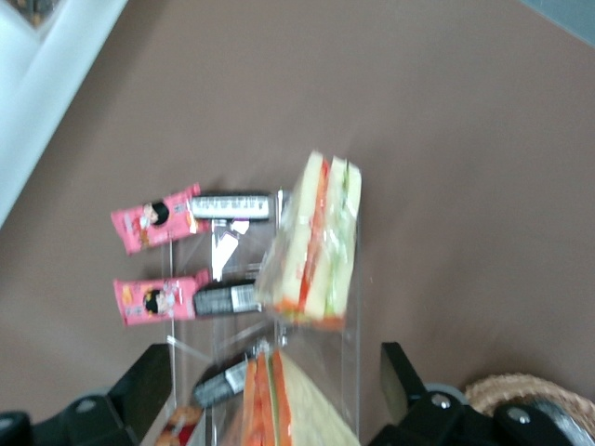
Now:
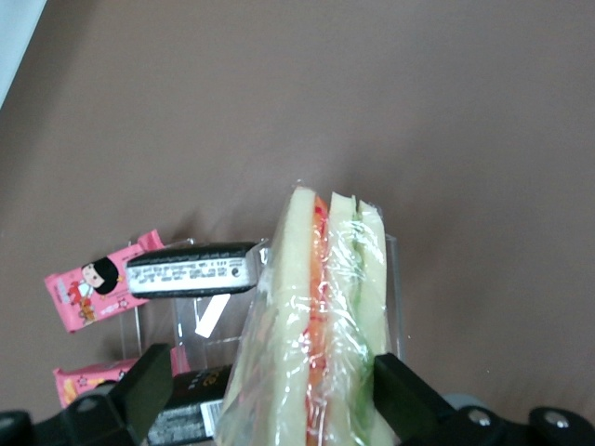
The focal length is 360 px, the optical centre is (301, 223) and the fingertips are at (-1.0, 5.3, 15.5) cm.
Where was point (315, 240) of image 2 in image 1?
[320, 182]
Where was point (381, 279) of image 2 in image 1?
[356, 207]
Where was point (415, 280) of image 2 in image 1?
[381, 237]
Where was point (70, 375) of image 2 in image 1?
[127, 282]
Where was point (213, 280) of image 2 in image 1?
[246, 210]
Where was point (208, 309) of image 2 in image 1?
[226, 246]
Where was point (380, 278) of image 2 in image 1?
[355, 206]
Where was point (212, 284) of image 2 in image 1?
[245, 213]
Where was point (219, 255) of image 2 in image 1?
[251, 194]
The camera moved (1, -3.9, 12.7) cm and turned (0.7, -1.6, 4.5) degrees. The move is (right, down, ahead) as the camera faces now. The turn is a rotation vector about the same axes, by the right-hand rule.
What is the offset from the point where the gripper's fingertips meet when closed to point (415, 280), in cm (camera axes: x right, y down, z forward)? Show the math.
In image 1: (381, 237)
Lens distortion: small
Without the rotation = (381, 237) rotated by (-0.7, 1.6, -4.5) degrees = (393, 235)
Shift in y = 235 - 280 = -45 px
Pixels from centre = 235 - 223 = 12 px
Depth = (focal length * move down - pixels from centre * move ahead) / shift = (360 * (-3.9) - 12 * 12.7) / (-45) = (-1404 - 152.4) / (-45) = -1556.4 / (-45) = 34.6 cm
Right of the camera = (x - centre x) * depth / focal length = (415 - 301) * 34.6 / 360 = 11.0 cm
Down from the camera = (y - centre y) * depth / focal length = (280 - 223) * 34.6 / 360 = 5.5 cm
Offset = (right, down, depth) - fingertips = (11.0, 5.5, 34.6) - (-1.0, 5.3, 15.5) = (12.0, 0.2, 19.1) cm
If I closed now, would that point be between the fingertips? no
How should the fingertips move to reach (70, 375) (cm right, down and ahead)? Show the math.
In image 1: (127, 282)
Lens distortion: small
Without the rotation = (127, 282) rotated by (-0.7, 1.6, -4.5) degrees = (144, 299)
Shift in y = 299 - 375 = -76 px
Pixels from centre = 299 - 223 = 76 px
Depth = (focal length * move down - pixels from centre * move ahead) / shift = (360 * (-3.9) - 76 * 12.7) / (-76) = (-1404 - 965.2) / (-76) = -2369.2 / (-76) = 31.2 cm
Right of the camera ~ -20.4 cm
Down from the camera ~ 13.4 cm
Offset = (right, down, depth) - fingertips = (-20.4, 13.4, 31.2) - (-1.0, 5.3, 15.5) = (-19.4, 8.1, 15.7) cm
If I closed now, would that point be between the fingertips? no
